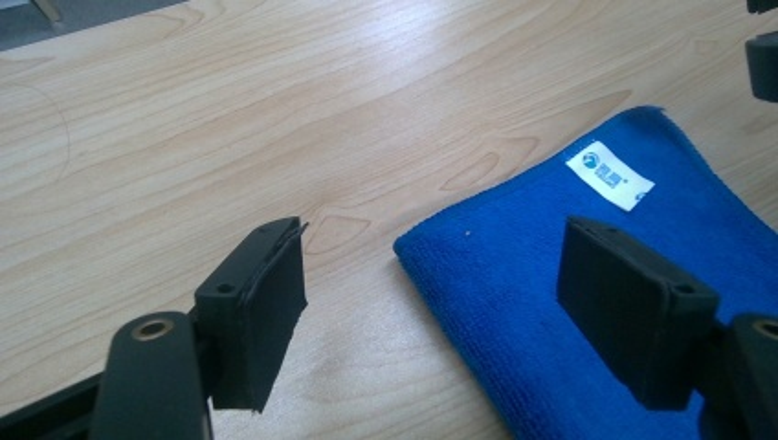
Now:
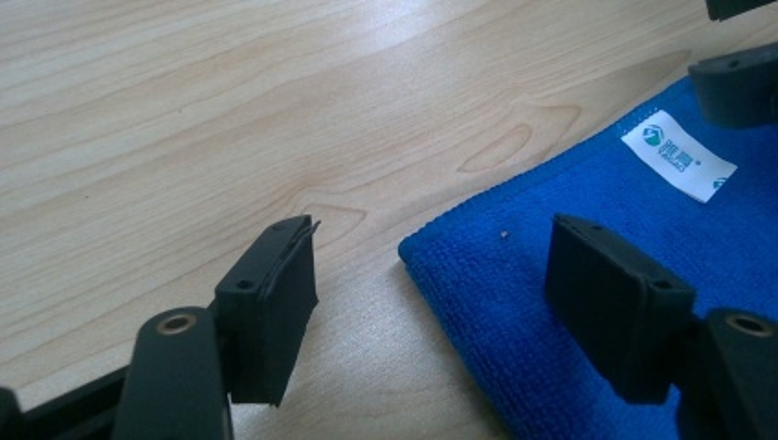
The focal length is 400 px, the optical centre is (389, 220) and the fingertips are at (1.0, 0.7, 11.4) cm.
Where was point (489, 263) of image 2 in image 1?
[456, 253]
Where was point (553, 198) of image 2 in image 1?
[510, 208]
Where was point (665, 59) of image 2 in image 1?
[608, 98]
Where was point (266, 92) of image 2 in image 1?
[294, 131]
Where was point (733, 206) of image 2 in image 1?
[651, 214]
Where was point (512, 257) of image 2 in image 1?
[475, 249]
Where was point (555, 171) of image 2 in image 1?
[512, 188]
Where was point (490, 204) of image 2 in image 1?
[459, 212]
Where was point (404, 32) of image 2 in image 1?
[400, 80]
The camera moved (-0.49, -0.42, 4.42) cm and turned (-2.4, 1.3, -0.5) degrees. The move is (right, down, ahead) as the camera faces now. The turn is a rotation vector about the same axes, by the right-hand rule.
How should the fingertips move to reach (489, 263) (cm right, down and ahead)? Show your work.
Match in image 1: (456, 253)
Lens distortion: small
Corrected for the turn = (456, 253) rotated by (2.4, -1.3, 0.5) degrees = (446, 237)
Shift in x = 446 - 489 = -43 px
Pixels from centre = 446 - 389 = 57 px
Depth = (focal length × move right - pixels from centre × move ahead) / shift = (400 × (-0.49) - 57 × 4.42) / (-43) = (-196 - 251.94) / (-43) = -447.94 / (-43) = 10.4 cm
Right of the camera = (x - centre x) × depth / focal length = (489 - 389) × 10.4 / 400 = 2.6 cm
Down from the camera = (y - centre y) × depth / focal length = (263 - 220) × 10.4 / 400 = 1.1 cm
Offset = (right, down, depth) - fingertips = (2.6, 1.1, 10.4) - (1.0, 0.7, 11.4) = (1.6, 0.4, -1.0) cm
Between the fingers? yes
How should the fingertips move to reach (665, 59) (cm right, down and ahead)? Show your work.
Match in image 1: (608, 98)
Lens distortion: small
Corrected for the turn = (608, 98) rotated by (2.4, -1.3, 0.5) degrees = (600, 83)
Shift in x = 600 - 665 = -65 px
Pixels from centre = 600 - 389 = 211 px
Depth = (focal length × move right - pixels from centre × move ahead) / shift = (400 × (-0.49) - 211 × 4.42) / (-65) = (-196 - 932.62) / (-65) = -1128.62 / (-65) = 17.4 cm
Right of the camera = (x - centre x) × depth / focal length = (665 - 389) × 17.4 / 400 = 12.0 cm
Down from the camera = (y - centre y) × depth / focal length = (59 - 220) × 17.4 / 400 = -7.0 cm
Offset = (right, down, depth) - fingertips = (12.0, -7.0, 17.4) - (1.0, 0.7, 11.4) = (11.0, -7.7, 6.0) cm
Between the fingers? no
